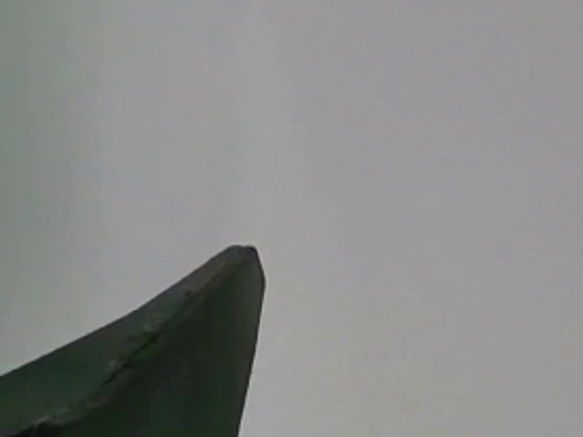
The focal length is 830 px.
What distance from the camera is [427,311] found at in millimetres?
480

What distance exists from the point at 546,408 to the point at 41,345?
0.281 meters

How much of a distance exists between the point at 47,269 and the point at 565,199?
30.3cm

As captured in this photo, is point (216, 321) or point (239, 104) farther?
point (239, 104)

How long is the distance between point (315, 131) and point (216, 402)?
1.208 ft

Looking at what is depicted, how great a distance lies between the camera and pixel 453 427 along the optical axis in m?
0.471

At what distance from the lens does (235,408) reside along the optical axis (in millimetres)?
137

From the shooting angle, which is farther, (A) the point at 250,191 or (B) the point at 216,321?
(A) the point at 250,191

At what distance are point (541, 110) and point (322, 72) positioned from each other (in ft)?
0.479

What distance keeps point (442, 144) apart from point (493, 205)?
49 millimetres

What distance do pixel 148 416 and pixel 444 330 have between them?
0.398 meters

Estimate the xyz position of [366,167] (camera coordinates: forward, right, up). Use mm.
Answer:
(487, 43, 31)

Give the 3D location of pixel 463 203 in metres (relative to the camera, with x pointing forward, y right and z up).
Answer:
(0.495, 0.103, 0.010)

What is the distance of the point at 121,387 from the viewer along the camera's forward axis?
0.090 m

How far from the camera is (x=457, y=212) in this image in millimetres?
493

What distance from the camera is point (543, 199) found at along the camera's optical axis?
1.662 feet

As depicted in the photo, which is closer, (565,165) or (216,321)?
(216,321)

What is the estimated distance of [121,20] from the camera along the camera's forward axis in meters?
0.476

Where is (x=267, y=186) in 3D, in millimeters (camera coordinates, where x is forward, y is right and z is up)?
(474, -14, 19)

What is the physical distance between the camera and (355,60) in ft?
1.634

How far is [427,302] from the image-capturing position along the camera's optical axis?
480mm
